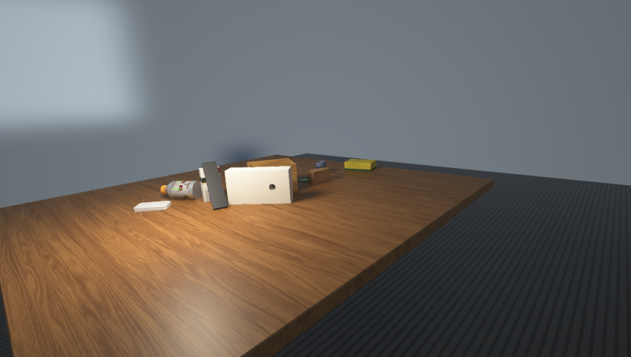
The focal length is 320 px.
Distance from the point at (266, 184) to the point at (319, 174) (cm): 25.7
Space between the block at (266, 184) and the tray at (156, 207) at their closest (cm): 17.6
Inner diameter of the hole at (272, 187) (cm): 1.9
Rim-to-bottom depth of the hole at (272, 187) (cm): 3.7
